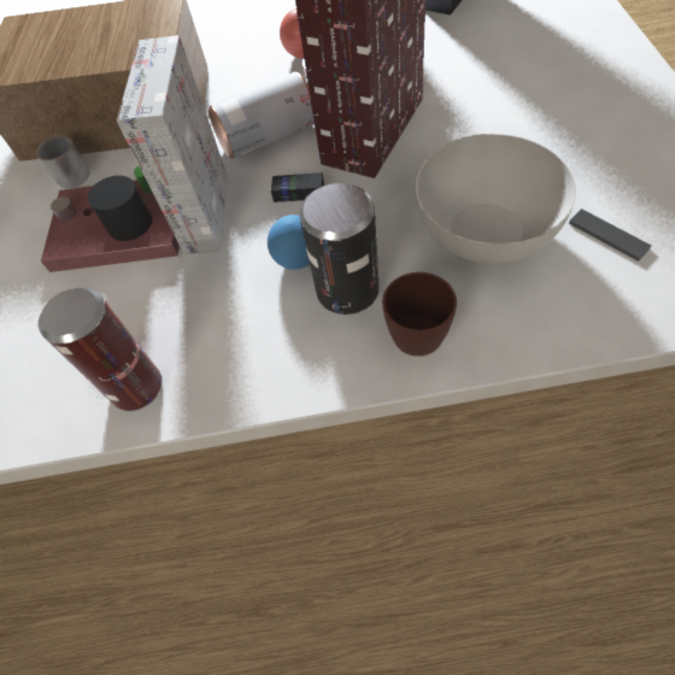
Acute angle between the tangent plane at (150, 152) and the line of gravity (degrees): 0
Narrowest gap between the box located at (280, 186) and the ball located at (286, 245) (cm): 6.1
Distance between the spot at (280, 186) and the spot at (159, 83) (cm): 18.1
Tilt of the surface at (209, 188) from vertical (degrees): 0
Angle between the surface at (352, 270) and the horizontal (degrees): 90
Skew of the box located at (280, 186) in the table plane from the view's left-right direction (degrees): 1
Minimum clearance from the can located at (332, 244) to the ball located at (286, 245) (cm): 1.0
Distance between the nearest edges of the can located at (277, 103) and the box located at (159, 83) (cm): 1.4
